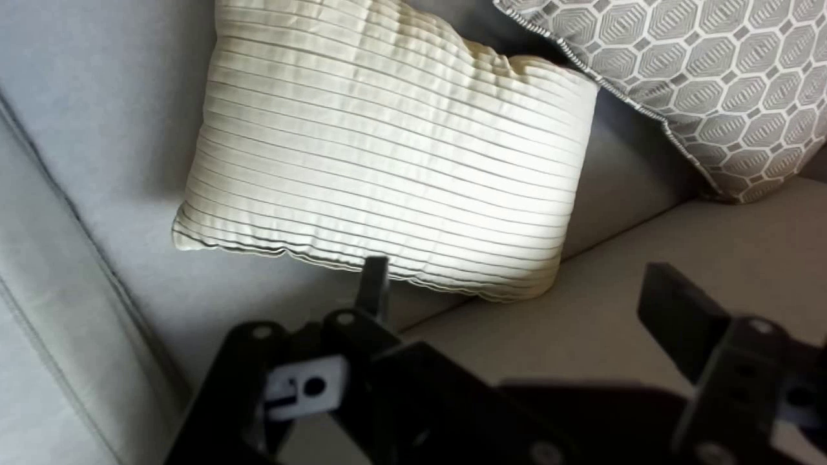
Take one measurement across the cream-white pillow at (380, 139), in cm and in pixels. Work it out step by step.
True size ≈ 36.9 cm
Edges: (204, 111), (580, 172)
Apparent size = √((580 − 204)² + (172 − 111)²) = 381 px
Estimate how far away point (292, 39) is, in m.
0.380
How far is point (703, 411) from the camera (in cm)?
7.8
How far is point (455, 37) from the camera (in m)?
0.435
